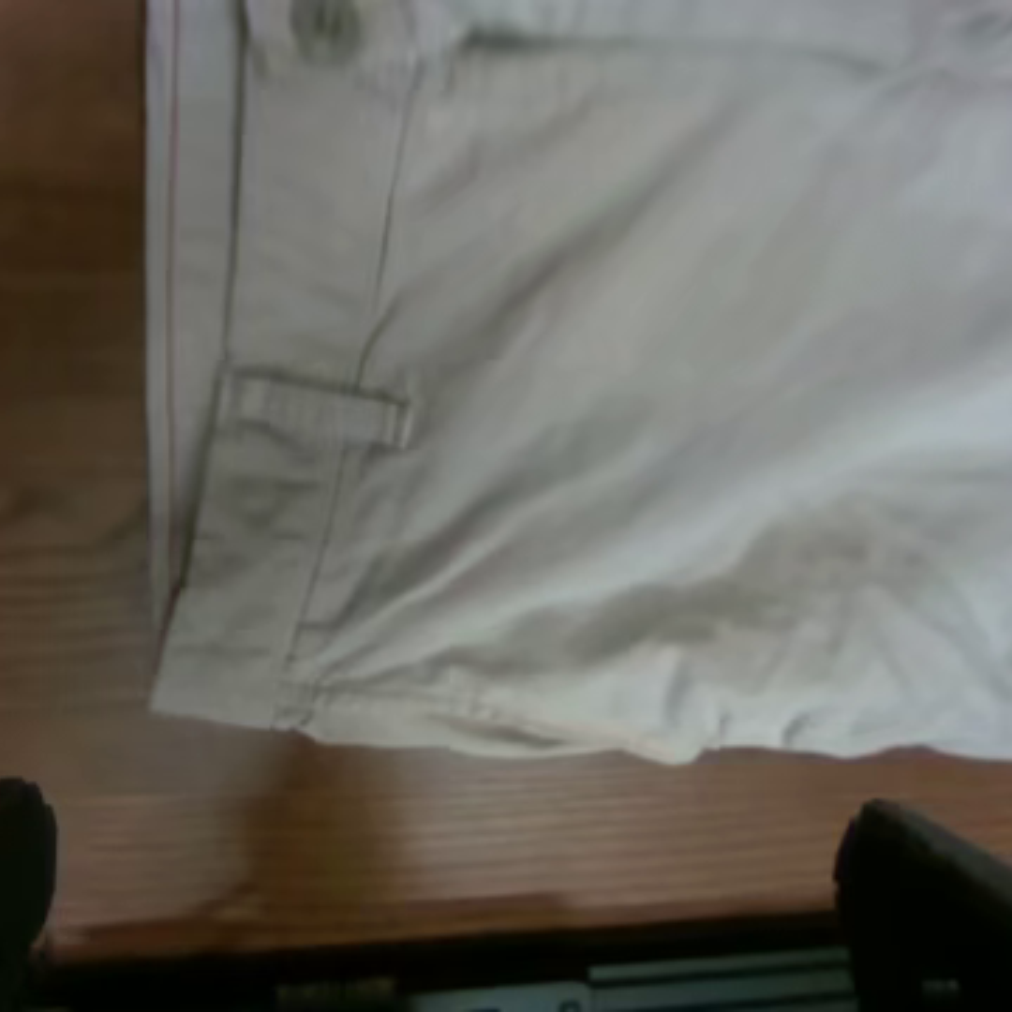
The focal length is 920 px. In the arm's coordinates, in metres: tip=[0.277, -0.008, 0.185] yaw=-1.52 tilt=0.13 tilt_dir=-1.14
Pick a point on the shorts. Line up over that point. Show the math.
Shorts: at (732, 423)
Where the gripper would land: (373, 362)
Offset right in the picture ~ 0.115 m
Offset up in the picture ~ -0.022 m
Picture right, in the arm's axes = (cos(yaw), sin(yaw)) = (cos(-1.52), sin(-1.52)) = (0.051, -0.999)
Picture up, in the arm's axes = (-sin(yaw), cos(yaw)) = (0.999, 0.051)
Move = offset right * picture right + offset up * picture up = 0.115 * (0.051, -0.999) + (-0.022) * (0.999, 0.051) = (-0.016, -0.116) m
Goal = tip + move = (0.277, -0.008) + (-0.016, -0.116) = (0.261, -0.124) m
Length of the move = sqrt((-0.016)**2 + (-0.116)**2) = 0.117 m
Lined up before the move (within 0.02 m)? 0.117 >= 0.02, so no
